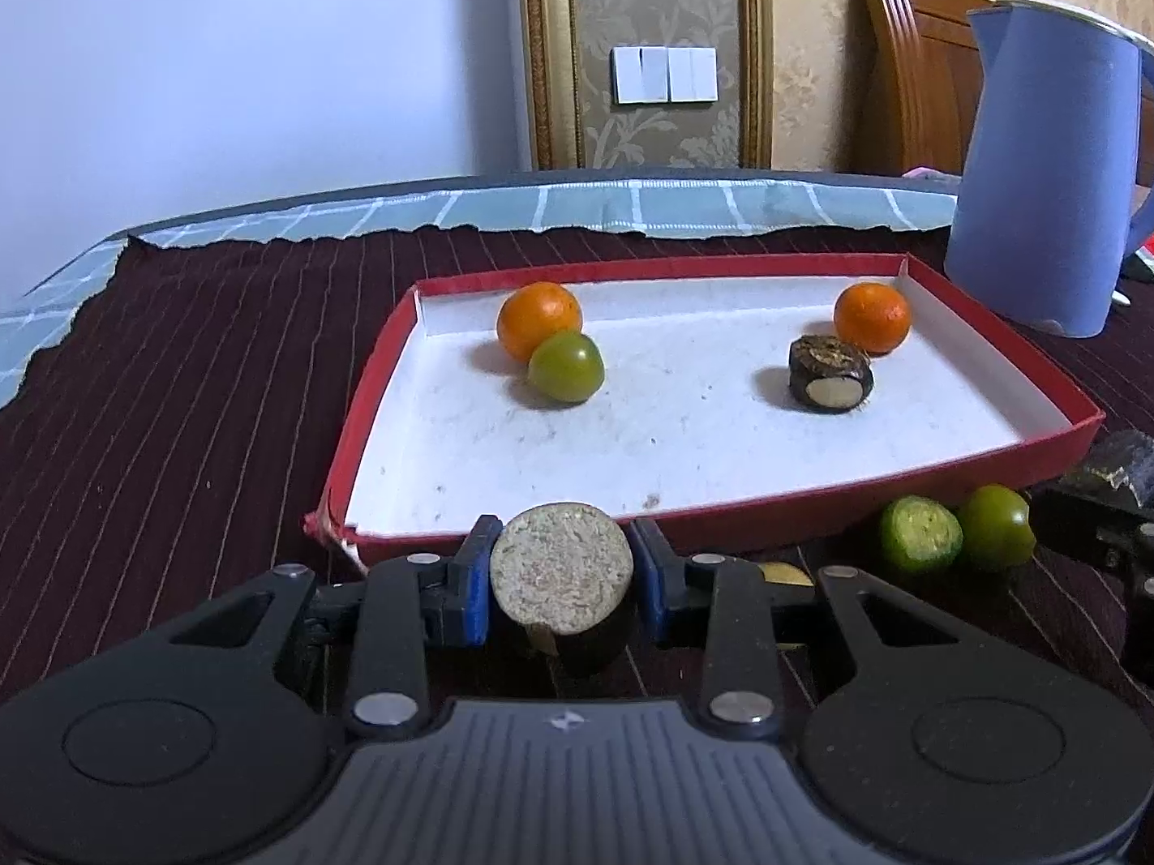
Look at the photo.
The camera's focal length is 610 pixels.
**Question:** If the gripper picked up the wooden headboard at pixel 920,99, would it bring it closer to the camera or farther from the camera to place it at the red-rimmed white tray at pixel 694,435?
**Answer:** closer

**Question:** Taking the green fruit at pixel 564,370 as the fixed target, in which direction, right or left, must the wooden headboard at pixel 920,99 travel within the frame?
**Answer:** left

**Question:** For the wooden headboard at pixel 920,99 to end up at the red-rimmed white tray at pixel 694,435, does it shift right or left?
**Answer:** left

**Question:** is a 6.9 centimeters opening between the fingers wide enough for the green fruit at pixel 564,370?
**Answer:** yes

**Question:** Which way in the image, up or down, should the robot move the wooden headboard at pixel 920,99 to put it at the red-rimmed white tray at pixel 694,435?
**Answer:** down

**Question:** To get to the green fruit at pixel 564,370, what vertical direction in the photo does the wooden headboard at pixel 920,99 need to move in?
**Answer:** down

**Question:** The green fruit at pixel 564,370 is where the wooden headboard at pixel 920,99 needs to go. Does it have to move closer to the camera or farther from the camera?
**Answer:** closer

